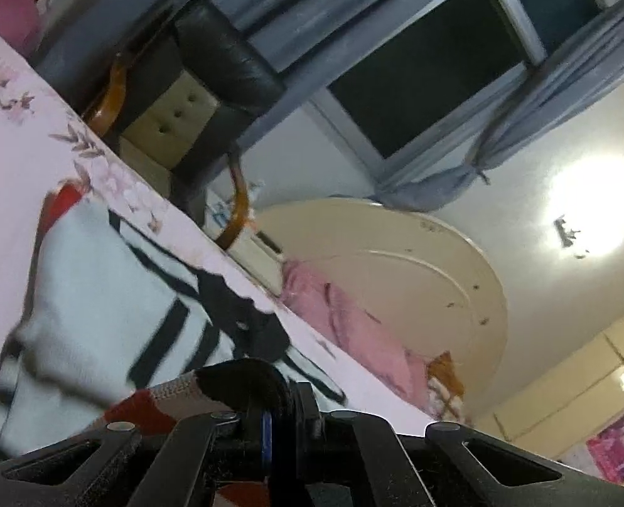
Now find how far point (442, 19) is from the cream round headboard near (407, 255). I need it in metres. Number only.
1.03
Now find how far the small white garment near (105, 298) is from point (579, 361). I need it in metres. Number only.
3.15
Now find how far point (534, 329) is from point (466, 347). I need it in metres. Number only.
0.50
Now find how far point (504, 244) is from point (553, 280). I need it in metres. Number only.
0.51
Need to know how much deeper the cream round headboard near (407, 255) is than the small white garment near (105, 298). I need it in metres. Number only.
1.76
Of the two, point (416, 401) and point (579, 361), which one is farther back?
point (579, 361)
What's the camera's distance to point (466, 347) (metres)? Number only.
2.47
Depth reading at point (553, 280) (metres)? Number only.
2.39
